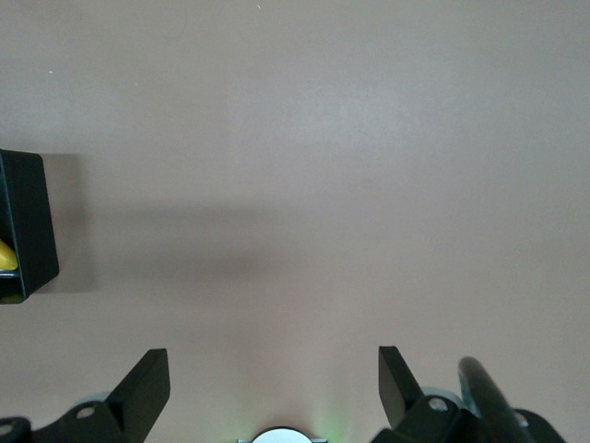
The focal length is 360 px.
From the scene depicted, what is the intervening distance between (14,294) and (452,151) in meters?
0.775

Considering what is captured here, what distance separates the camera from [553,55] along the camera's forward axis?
0.599 meters

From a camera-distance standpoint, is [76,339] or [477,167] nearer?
[477,167]

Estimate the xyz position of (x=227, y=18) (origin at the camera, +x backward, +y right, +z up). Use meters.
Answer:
(-0.581, -0.115, 0.335)

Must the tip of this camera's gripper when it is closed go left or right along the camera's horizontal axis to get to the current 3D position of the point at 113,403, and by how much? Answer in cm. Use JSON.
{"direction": "left", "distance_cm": 4.8}

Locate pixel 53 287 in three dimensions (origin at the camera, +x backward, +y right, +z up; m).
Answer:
(-0.666, -0.459, -0.122)

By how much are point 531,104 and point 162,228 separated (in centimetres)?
68.7

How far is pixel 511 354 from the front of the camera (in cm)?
70.6

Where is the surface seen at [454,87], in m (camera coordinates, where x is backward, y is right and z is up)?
(-0.606, 0.270, 0.232)

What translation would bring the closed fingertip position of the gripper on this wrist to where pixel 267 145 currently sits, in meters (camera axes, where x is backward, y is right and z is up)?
(-0.458, -0.041, 0.195)

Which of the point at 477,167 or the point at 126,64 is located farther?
the point at 477,167

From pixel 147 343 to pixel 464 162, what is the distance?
0.683 m

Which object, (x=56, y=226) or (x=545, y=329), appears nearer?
(x=56, y=226)

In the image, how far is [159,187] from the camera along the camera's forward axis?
2.078 feet

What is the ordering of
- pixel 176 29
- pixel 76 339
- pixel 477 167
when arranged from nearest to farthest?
pixel 176 29
pixel 477 167
pixel 76 339

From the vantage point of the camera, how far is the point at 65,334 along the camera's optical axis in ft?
2.250

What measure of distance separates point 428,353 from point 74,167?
747 mm

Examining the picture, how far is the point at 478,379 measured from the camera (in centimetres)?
16.8

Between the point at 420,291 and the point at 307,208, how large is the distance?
269mm

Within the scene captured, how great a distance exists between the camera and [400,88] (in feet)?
1.987

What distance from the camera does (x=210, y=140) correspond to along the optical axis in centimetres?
61.9

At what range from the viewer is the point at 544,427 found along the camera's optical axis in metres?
0.092

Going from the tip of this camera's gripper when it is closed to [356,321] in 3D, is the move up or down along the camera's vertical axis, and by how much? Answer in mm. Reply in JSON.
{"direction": "down", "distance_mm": 130}

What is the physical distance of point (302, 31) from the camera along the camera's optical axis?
0.586m

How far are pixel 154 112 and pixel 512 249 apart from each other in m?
0.693

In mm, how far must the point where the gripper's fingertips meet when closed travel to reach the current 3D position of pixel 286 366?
586

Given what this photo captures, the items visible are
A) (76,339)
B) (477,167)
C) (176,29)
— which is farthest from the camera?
(76,339)
